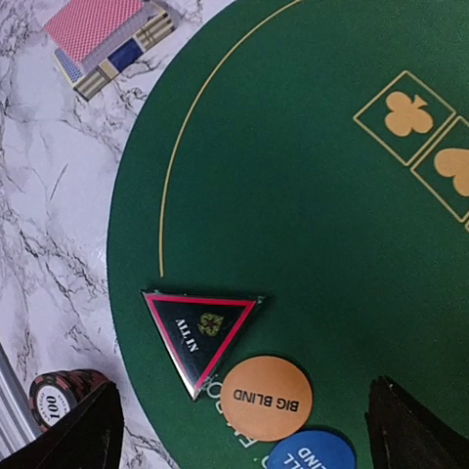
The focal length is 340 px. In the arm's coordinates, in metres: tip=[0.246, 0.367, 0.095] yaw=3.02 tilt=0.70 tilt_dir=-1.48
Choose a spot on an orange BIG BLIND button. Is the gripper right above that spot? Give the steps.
Orange BIG BLIND button: pixel (267, 391)
Going straight down, the gripper lands at: (271, 363)
Offset right in the image ≈ -0.002 m
Offset up in the image ≈ -0.015 m
Image right, in the arm's axes = (cos(yaw), sin(yaw)) = (cos(3.02), sin(3.02)) = (-0.993, 0.121)
Image up, in the arm's axes = (-sin(yaw), cos(yaw)) = (-0.121, -0.993)
Move = offset right × image right + offset up × image up = -0.002 × (-0.993, 0.121) + (-0.015) × (-0.121, -0.993) = (0.004, 0.015) m
Target = tip + move = (0.246, 0.367) + (0.004, 0.015) = (0.250, 0.382) m
Distance to move = √(0.004² + 0.015²) = 0.016 m
Lined up (within 0.02 m)? 0.016 < 0.02, so yes
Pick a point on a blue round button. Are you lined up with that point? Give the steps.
Blue round button: pixel (311, 448)
Going straight down, the gripper lands at: (271, 363)
Offset right in the image ≈ 0.021 m
Offset up in the image ≈ -0.050 m
Image right, in the arm's axes = (cos(yaw), sin(yaw)) = (cos(3.02), sin(3.02)) = (-0.993, 0.121)
Image up, in the arm's axes = (-sin(yaw), cos(yaw)) = (-0.121, -0.993)
Move = offset right × image right + offset up × image up = 0.021 × (-0.993, 0.121) + (-0.050) × (-0.121, -0.993) = (-0.015, 0.052) m
Target = tip + move = (0.246, 0.367) + (-0.015, 0.052) = (0.231, 0.419) m
Distance to move = √((-0.015)² + 0.052²) = 0.054 m
Lined up (within 0.02 m)? 0.054 ≥ 0.02, so no
